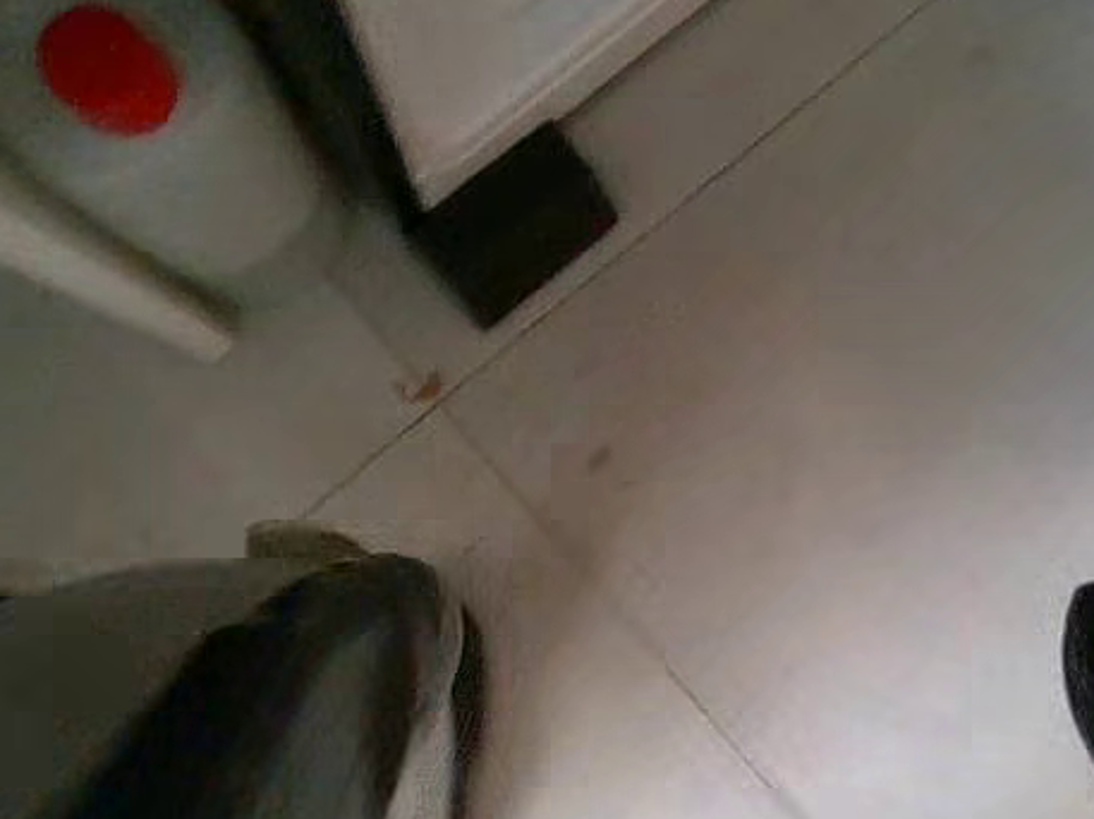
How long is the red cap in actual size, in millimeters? Approximately 54 mm.
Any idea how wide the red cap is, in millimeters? Somewhere near 38 mm.
